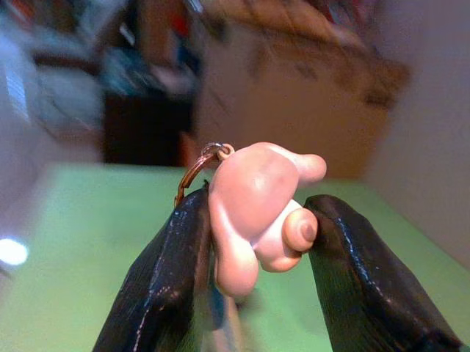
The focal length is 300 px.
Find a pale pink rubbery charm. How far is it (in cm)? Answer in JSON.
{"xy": [258, 224], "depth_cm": 8.5}
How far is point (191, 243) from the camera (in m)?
0.070
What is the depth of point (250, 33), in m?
0.501
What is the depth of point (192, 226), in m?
0.077
